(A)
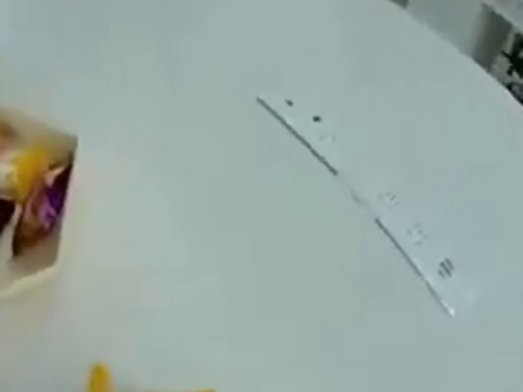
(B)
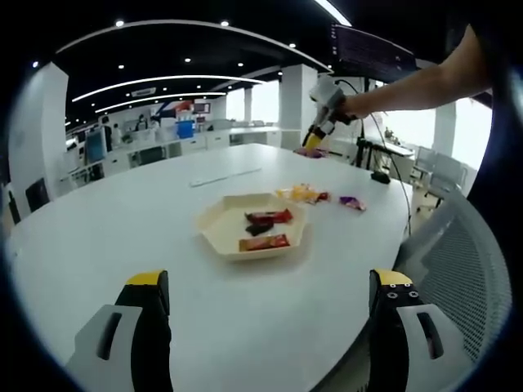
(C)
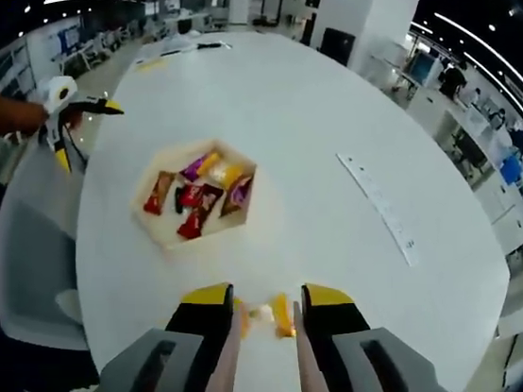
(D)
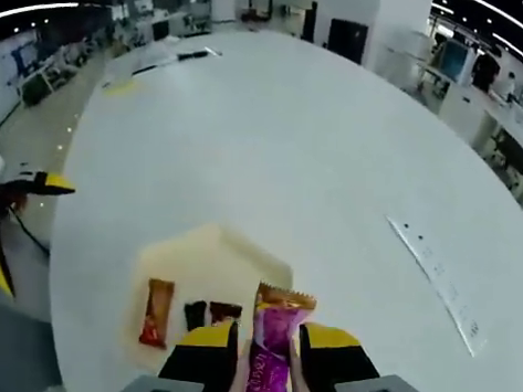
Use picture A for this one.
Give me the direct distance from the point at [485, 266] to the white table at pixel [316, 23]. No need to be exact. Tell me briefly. Straight line: 45 cm.
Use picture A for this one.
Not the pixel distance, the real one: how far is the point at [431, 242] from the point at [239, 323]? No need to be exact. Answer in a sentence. My estimate is 21 cm.
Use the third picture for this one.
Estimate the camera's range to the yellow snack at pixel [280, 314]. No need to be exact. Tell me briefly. 22 cm.
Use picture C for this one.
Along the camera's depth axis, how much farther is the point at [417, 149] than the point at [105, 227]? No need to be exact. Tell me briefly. Roughly 25 cm farther from the camera.
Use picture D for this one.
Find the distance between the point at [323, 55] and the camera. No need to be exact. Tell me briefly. 100 cm from the camera.
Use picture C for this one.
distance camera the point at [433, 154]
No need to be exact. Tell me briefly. Looks like 53 cm.
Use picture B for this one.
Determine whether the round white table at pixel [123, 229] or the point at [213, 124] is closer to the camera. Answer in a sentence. The closer one is the round white table at pixel [123, 229].
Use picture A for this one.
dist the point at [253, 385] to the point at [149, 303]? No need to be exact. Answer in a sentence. It's about 9 cm.
